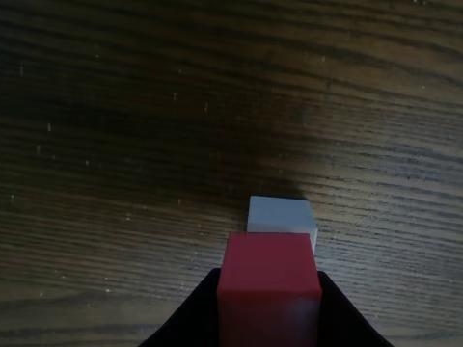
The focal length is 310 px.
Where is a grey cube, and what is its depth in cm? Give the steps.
Position in the image: (279, 214)
Edge pixels: (248, 215), (317, 227)
Size in pixels = sqrt((317 - 248)**2 + (227 - 215)**2) = 70 px
Real size ~ 2.7 cm
Distance from the camera = focal length * real size / size in pixels = 310 * 2.7 / 70 = 12.0 cm
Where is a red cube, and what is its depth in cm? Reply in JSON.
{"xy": [268, 279], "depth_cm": 8.4}
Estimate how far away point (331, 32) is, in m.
0.118
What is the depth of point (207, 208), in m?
0.139
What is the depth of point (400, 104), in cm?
12.6
